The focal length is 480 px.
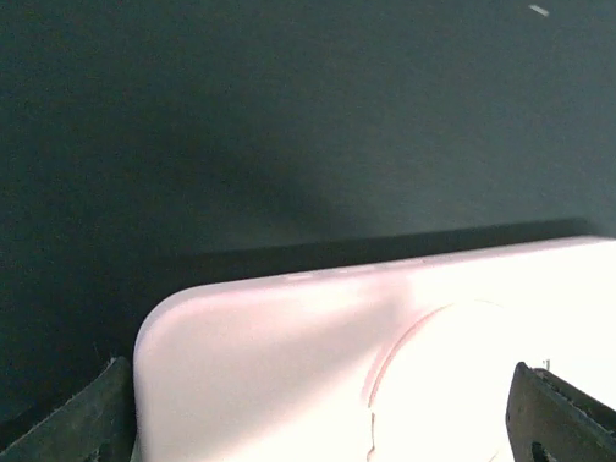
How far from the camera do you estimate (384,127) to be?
0.383 feet

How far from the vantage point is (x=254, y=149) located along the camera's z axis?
0.105 meters

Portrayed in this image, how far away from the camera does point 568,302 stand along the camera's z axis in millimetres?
132

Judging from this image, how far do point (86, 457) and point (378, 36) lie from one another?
0.104 m

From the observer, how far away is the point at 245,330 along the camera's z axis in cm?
9.3

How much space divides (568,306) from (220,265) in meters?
0.097

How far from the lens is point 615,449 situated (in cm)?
6.2

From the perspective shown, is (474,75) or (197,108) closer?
(197,108)

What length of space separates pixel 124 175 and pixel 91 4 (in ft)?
0.105

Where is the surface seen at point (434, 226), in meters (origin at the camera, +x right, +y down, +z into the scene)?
(0.034, -0.001, 0.127)

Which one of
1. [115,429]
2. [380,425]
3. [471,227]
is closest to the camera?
[115,429]

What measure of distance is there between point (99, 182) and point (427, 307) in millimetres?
75

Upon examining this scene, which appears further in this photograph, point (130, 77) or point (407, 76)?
point (407, 76)

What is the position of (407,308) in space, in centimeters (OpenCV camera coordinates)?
(2.3, 1.8, 10.9)

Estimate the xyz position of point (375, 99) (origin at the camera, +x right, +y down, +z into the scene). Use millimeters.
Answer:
(16, -32, 115)

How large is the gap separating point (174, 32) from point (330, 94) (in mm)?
36

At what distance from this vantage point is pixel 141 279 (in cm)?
9.8

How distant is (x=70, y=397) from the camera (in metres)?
0.078

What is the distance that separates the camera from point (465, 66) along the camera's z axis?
0.408 ft

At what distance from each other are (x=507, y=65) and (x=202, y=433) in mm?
119

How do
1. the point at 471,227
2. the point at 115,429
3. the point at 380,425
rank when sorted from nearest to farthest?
the point at 115,429, the point at 380,425, the point at 471,227

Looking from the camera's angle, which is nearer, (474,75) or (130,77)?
(130,77)

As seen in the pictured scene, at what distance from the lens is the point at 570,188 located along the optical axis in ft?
0.479
